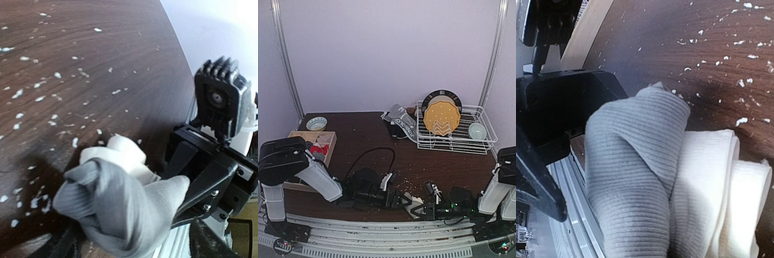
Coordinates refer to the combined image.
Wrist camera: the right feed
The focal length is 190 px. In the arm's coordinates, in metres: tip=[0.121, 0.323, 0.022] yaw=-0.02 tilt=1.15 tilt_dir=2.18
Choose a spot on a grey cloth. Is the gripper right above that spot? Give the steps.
Grey cloth: at (637, 188)
Spot straight below the gripper: (666, 236)
Offset right in the picture ≈ 0.032 m (as if seen from straight overhead; perspective puts the point's pixel left of the landing spot)
Offset up in the picture ≈ 0.022 m
Picture right, in the arm's axes = (cos(yaw), sin(yaw)) = (cos(-0.02), sin(-0.02)) = (1.000, -0.020)
Picture up, in the arm's axes = (-sin(yaw), cos(yaw)) = (0.020, 1.000)
Move = offset right · picture right + offset up · picture up = 0.032 · (1.000, -0.020) + 0.022 · (0.020, 1.000) = (0.032, 0.021) m
Goal = tip + move = (0.121, 0.323) + (0.032, 0.021) = (0.153, 0.344) m
Distance to move = √(0.032² + 0.021²) = 0.038 m
Lined up (within 0.02 m)? 0.038 ≥ 0.02, so no
